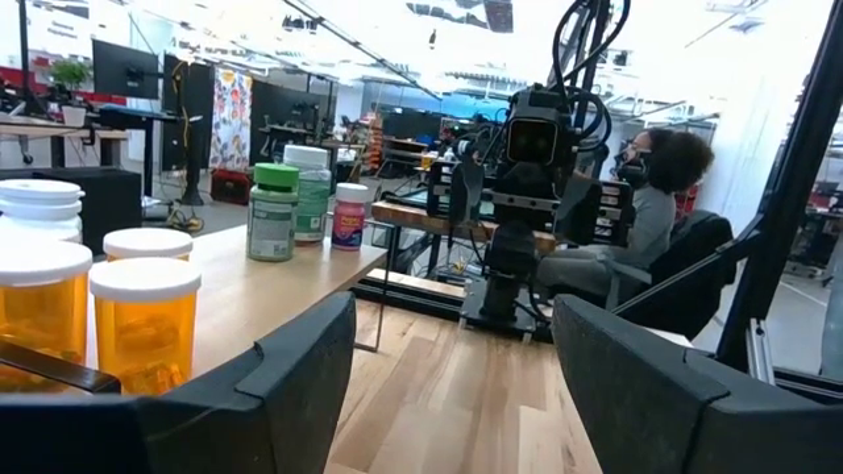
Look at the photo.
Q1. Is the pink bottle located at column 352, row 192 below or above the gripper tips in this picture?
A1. In the picture, the pink bottle located at column 352, row 192 is above the gripper tips.

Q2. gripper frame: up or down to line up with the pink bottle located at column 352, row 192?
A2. To aim directly at the pink bottle located at column 352, row 192, the end effector must shift, in its own frame, down.

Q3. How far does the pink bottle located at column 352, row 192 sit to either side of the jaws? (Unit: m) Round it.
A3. 0.10 meters left to line up with the pink bottle located at column 352, row 192.

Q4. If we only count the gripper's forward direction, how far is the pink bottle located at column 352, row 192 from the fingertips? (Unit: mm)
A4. Something like 402 millimeters.

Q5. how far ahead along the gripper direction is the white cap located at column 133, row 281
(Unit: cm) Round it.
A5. Around 8 centimeters to go.

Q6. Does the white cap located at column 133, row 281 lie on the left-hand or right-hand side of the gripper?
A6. Left, I think.

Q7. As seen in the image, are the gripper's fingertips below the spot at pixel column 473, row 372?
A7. No.

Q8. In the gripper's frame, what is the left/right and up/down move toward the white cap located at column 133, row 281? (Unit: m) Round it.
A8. To line the gripper up with the white cap located at column 133, row 281 in its own frame, it should move 0.15 meters left and 0.03 meters down.

